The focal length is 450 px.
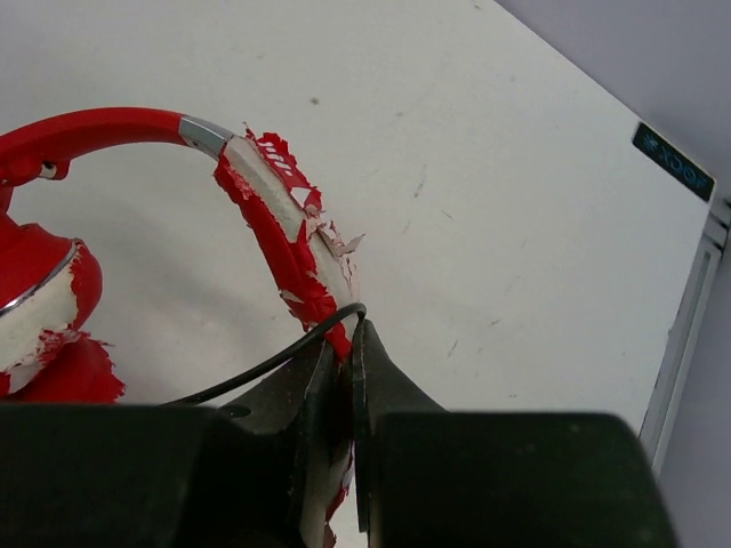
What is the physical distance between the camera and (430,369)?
345 mm

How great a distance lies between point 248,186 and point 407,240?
25.4cm

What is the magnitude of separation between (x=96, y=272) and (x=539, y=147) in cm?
38.7

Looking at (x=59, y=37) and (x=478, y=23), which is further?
(x=478, y=23)

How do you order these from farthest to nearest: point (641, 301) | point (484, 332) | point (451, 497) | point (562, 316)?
point (641, 301) > point (562, 316) > point (484, 332) > point (451, 497)

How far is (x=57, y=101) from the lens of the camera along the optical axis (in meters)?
0.30

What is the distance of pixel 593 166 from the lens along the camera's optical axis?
434mm

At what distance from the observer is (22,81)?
30.1 centimetres

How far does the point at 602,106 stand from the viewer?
454 mm

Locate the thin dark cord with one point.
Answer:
[257,368]

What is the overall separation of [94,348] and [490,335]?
0.28m

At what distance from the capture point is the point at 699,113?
44.7cm

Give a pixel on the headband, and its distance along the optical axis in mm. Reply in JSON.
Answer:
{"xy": [274, 217], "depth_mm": 115}

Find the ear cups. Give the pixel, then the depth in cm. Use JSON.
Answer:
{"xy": [40, 308], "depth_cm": 13.8}

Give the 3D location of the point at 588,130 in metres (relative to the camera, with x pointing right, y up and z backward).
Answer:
(0.222, 0.149, -0.441)

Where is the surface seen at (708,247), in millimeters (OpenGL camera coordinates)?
(362, 36, -466)

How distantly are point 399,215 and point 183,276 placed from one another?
0.17 m

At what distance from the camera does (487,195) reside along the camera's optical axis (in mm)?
391

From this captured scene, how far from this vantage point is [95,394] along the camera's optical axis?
16.0 centimetres

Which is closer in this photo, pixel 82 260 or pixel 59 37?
pixel 82 260
